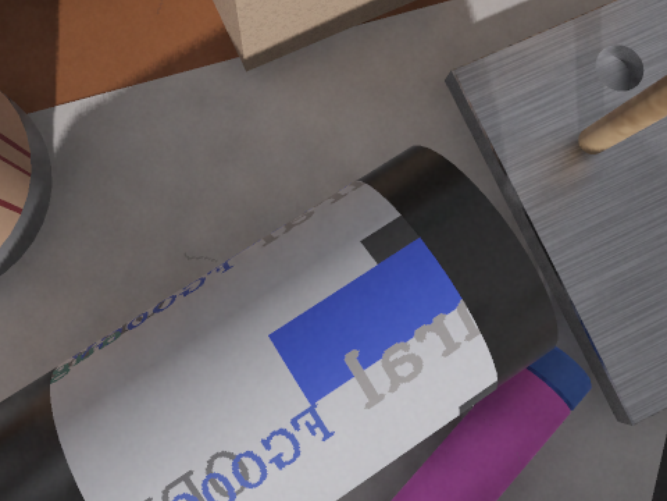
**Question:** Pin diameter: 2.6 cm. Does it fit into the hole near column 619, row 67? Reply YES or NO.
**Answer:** NO

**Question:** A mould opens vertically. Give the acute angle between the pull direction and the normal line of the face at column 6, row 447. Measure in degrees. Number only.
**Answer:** 40

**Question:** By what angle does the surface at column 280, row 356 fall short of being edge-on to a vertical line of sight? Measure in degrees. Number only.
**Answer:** 80

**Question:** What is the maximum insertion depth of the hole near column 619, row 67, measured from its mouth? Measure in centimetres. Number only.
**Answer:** 0.7

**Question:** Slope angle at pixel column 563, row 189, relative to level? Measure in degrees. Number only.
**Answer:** 0

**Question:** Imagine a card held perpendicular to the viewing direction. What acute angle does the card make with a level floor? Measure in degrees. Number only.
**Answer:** 8

